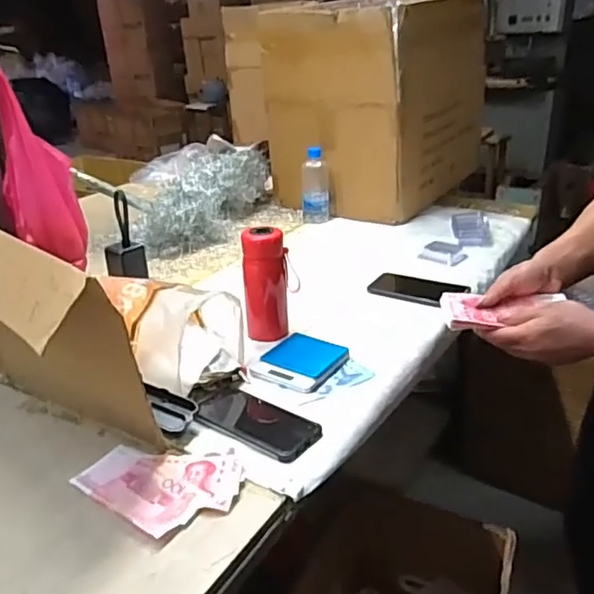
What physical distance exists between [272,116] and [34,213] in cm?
84.0

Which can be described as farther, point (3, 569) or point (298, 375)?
point (298, 375)

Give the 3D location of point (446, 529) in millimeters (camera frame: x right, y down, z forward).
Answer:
(287, 446, 1133)

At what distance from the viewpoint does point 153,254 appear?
4.332 ft

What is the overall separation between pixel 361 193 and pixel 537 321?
872 millimetres

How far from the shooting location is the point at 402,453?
1.429 meters

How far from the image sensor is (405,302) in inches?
42.62

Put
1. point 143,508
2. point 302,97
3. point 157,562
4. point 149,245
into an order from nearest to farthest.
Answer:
point 157,562 → point 143,508 → point 149,245 → point 302,97

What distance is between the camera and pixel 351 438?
0.735m

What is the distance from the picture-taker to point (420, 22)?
4.256 feet

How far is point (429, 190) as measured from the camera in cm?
157.0

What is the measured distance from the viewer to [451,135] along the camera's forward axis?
1.606m

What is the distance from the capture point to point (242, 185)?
1543 millimetres

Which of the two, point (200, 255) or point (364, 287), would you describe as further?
point (200, 255)

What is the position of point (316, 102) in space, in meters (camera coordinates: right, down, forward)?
(0.049, -0.484, 1.485)

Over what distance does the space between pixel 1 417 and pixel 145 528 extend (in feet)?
1.099

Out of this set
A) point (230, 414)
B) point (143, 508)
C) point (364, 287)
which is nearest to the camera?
point (143, 508)

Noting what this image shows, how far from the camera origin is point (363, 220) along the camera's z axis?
1532 mm

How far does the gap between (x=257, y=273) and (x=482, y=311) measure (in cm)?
34.9

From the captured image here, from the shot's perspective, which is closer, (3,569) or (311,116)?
(3,569)

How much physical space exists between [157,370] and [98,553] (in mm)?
256

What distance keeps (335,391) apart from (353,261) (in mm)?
501

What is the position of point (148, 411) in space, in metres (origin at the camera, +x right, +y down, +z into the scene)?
(-0.170, 0.130, 0.673)
